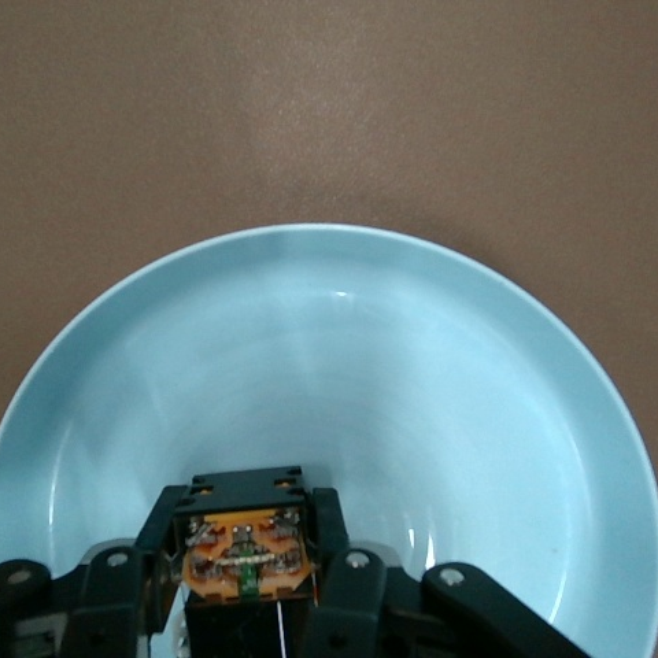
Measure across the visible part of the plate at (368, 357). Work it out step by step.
Real size ≈ 16.8 cm
Edges: (24, 379), (650, 464)
Size in the image = √((650 - 24)² + (464 - 379)²) = 632 px
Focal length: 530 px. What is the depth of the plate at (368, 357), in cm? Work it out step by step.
Depth = focal length × real size / size in the image = 530 × 16.8 / 632 = 14.1 cm
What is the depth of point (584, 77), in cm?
15.0
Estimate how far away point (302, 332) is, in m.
0.15
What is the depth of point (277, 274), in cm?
15.0
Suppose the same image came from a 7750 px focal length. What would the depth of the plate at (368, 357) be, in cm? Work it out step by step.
Depth = focal length × real size / size in the image = 7750 × 16.8 / 632 = 206.0 cm
